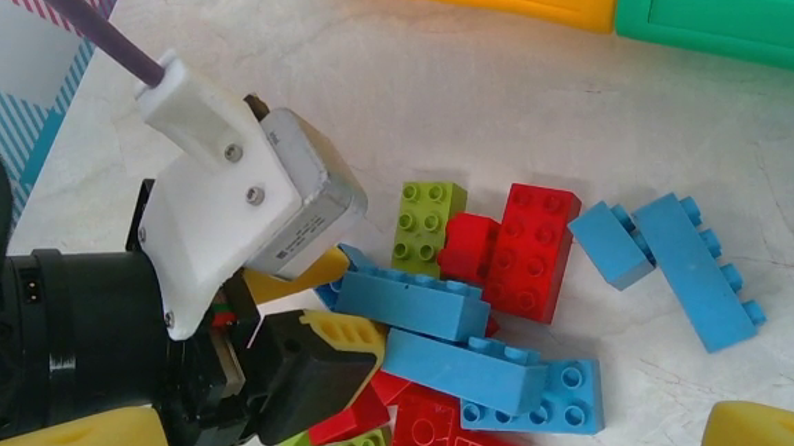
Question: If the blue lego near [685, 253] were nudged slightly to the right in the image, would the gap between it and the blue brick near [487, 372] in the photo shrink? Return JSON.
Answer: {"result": "no"}

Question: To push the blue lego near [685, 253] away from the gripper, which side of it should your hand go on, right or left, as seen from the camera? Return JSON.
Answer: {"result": "left"}

